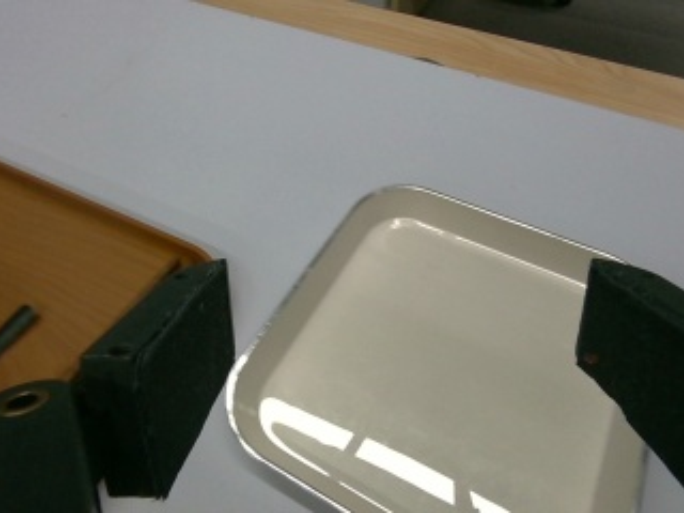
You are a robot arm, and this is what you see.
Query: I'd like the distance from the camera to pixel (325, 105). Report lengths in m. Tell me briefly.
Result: Pixel (325, 105) sits 0.314 meters from the camera.
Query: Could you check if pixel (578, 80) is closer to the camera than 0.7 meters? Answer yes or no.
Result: Yes.
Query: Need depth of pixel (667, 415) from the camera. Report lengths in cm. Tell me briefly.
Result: The camera is separated from pixel (667, 415) by 7.1 centimeters.
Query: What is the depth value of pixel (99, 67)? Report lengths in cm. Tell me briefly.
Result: Pixel (99, 67) has a depth from the camera of 36.1 centimeters.
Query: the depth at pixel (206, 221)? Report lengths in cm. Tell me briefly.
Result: The camera sees pixel (206, 221) at a depth of 26.0 centimeters.
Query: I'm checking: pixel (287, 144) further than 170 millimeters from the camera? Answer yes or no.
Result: Yes.
